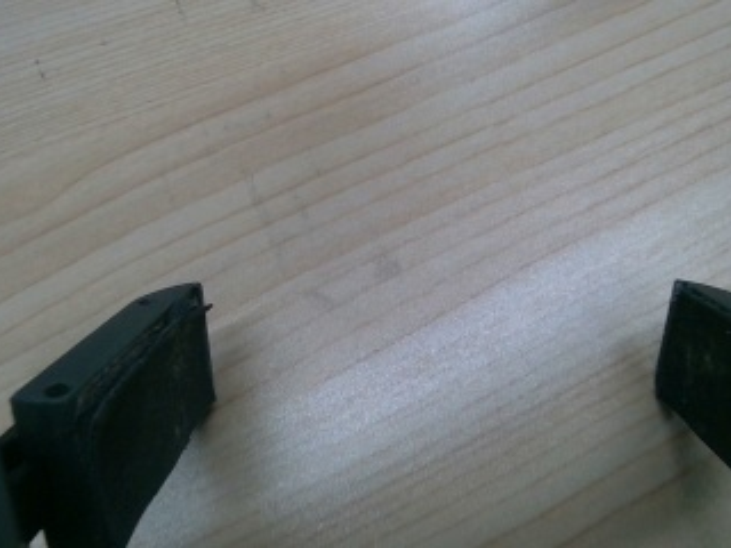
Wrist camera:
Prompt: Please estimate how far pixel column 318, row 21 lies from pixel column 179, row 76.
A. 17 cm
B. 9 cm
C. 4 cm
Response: C.

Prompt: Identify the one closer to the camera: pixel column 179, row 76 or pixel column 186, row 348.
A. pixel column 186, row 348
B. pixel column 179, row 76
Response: A.

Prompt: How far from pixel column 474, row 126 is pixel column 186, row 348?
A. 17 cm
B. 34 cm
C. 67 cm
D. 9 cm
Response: D.

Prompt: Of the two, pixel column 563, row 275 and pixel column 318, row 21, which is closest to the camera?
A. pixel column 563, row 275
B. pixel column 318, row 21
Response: A.

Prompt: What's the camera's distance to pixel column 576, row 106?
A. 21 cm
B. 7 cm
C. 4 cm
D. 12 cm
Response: D.

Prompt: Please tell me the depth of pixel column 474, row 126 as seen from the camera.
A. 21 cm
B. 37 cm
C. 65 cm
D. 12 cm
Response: D.

